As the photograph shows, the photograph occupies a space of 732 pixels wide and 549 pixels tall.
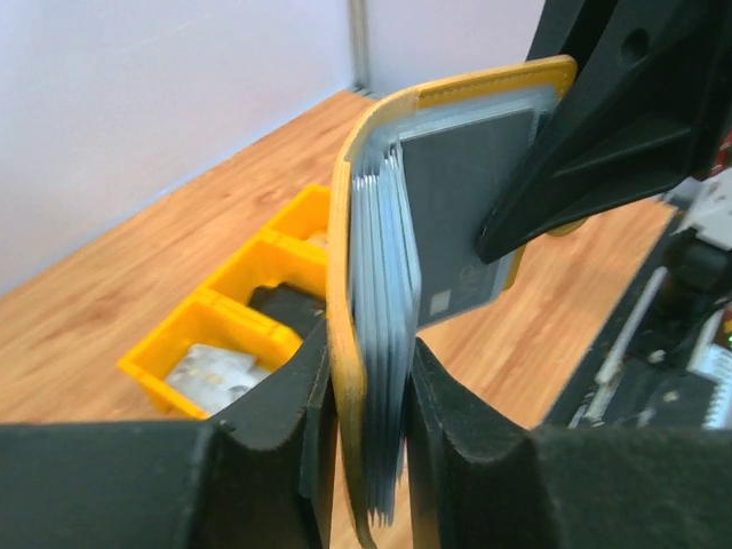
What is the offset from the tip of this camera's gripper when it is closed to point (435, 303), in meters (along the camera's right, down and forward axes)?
(0.023, -0.009, 0.038)

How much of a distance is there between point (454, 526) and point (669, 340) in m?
0.64

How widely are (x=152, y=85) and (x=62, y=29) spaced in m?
0.14

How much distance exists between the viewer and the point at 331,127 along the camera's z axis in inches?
38.85

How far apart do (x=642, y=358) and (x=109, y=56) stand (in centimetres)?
81.8

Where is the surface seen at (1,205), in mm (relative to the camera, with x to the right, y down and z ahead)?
(-498, -95, 683)

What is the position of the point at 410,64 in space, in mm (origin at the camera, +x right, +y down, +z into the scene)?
(94, -442, 1039)

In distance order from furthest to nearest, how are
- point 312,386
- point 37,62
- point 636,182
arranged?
1. point 37,62
2. point 636,182
3. point 312,386

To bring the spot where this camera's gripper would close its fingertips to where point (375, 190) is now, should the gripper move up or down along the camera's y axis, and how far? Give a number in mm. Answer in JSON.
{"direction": "up", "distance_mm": 41}

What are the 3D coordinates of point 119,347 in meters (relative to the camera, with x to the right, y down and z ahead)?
(-0.320, 0.094, 0.646)

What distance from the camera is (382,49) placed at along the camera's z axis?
1.07m

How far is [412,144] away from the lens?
137mm

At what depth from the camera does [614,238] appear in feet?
2.36

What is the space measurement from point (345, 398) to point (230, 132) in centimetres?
90.8

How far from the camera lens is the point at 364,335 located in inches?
4.13

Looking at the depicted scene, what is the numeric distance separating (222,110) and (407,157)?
84.1 cm

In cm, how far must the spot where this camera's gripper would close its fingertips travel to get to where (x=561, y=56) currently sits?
10.4

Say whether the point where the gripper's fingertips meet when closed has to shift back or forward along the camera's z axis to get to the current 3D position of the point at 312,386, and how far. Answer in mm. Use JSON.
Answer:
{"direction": "back", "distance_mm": 47}

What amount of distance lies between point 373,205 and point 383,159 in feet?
0.06

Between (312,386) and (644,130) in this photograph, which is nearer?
(312,386)

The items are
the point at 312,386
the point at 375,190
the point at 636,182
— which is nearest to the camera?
the point at 312,386

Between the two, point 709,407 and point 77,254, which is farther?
point 77,254

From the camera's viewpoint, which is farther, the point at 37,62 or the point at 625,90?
the point at 37,62

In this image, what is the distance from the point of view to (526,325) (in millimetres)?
624

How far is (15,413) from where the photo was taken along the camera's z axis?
0.59 metres

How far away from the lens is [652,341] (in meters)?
0.59

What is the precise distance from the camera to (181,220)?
818mm
